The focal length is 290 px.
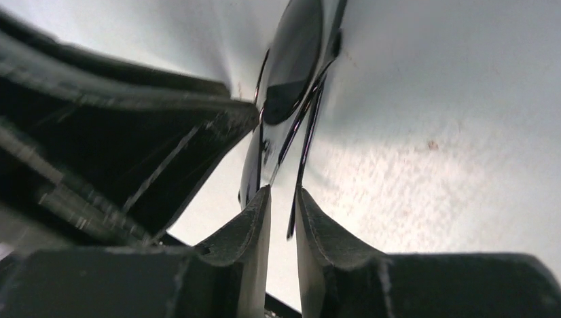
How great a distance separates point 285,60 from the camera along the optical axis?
0.138 meters

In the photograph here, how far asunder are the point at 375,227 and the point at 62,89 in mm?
165

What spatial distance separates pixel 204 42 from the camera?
0.160 meters

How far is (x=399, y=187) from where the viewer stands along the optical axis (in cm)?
15.2

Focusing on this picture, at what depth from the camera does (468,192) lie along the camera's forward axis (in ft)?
0.441

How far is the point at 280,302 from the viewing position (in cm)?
32.3

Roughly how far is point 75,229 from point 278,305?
28.2 cm

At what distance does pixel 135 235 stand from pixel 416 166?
12.8 centimetres

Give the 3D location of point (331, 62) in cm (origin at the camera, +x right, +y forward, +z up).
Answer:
(2.3, 13.1, 4.3)

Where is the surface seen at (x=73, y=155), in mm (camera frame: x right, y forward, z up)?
(-66, 94, 1)

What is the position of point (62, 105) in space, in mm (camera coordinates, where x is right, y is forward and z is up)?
(-61, 83, 15)

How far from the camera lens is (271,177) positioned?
200mm

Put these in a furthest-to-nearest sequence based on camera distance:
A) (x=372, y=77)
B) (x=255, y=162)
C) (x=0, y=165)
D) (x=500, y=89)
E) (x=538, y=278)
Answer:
(x=255, y=162) → (x=372, y=77) → (x=500, y=89) → (x=0, y=165) → (x=538, y=278)

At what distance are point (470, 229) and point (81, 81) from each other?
6.93 inches

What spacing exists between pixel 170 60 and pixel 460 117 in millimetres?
162

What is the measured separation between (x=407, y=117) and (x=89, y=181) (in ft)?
0.414

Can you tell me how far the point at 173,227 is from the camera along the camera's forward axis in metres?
0.343

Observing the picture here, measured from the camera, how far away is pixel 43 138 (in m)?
0.083

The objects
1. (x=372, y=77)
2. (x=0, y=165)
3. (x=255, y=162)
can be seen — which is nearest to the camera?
(x=0, y=165)

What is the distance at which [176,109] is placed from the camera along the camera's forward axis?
114 mm

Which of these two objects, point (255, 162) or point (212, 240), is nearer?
point (212, 240)

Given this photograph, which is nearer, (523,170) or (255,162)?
(523,170)

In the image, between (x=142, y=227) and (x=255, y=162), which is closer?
(x=142, y=227)
